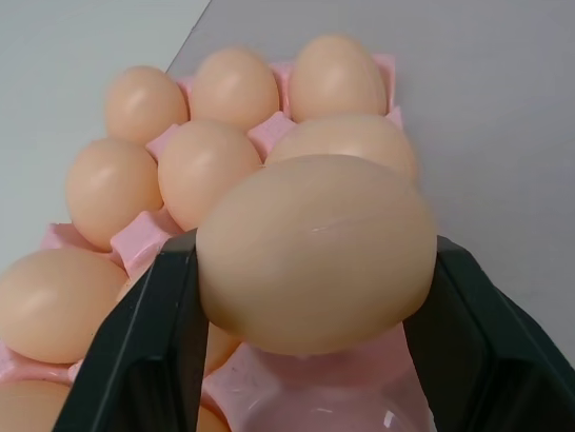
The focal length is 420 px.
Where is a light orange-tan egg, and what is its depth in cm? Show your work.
Location: (316, 254)
Edges: (197, 265), (435, 244)
Size in pixels = √((435 - 197)² + (265 - 244)²) = 239 px
Real size ≈ 4.4 cm
Distance from the camera = focal length × real size / size in pixels = 420 × 4.4 / 239 = 7.7 cm
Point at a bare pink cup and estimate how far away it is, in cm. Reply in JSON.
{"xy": [314, 411], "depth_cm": 10.8}
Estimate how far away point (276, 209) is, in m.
0.074
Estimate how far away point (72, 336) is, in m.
0.125
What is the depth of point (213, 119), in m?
0.165
